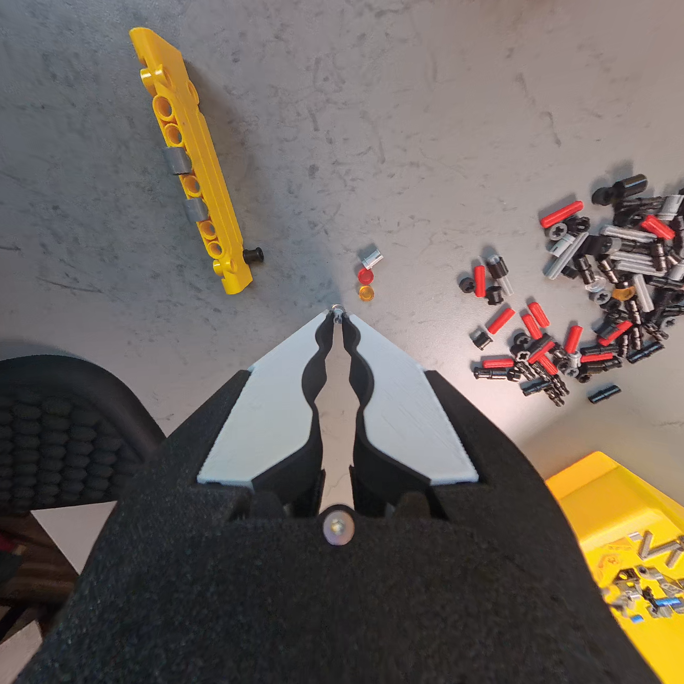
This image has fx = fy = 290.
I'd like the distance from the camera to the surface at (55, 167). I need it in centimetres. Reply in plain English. Relative to the camera, the surface at (55, 167) sits at a depth of 13.1 cm.
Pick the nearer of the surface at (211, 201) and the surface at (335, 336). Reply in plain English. The nearer to the camera, of the surface at (211, 201) and the surface at (335, 336), is the surface at (211, 201).
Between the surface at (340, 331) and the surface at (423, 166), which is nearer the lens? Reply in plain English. Between the surface at (423, 166) and the surface at (340, 331), the one more in the foreground is the surface at (423, 166).
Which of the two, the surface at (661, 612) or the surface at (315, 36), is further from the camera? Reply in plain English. Given the surface at (661, 612) and the surface at (315, 36), the farther one from the lens is the surface at (661, 612).
